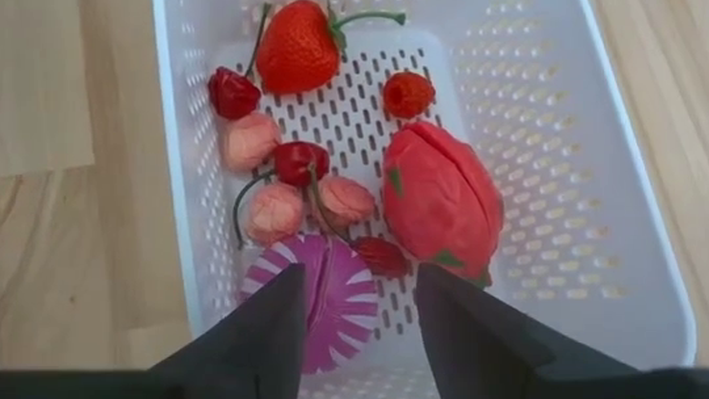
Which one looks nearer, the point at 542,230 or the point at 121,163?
the point at 542,230

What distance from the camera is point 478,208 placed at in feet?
0.533

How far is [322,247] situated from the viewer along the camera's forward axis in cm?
16.4

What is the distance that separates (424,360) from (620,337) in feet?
0.273

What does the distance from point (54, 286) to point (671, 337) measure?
8.84 inches

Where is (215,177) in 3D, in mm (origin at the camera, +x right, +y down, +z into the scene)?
(-59, -9, 178)

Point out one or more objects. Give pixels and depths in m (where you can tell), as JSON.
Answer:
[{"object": "purple ribbed ball", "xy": [310, 298]}, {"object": "tupperware", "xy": [646, 227], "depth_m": 0.130}, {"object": "strawberry", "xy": [296, 45], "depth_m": 0.189}]

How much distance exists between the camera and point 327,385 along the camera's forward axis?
18.2cm

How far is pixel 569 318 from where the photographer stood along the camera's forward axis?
0.522 ft

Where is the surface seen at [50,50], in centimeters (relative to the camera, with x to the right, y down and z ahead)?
(-14.8, -7.3, 19.7)

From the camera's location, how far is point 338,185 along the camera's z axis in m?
0.187

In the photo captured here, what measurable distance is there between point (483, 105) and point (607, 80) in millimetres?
65

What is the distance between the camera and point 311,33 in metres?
0.192

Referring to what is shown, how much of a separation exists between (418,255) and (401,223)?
0.046 ft

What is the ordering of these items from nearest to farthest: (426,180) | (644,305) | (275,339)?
1. (275,339)
2. (644,305)
3. (426,180)

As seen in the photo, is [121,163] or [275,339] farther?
[121,163]

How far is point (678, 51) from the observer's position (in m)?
0.279

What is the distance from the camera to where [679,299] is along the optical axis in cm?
12.2
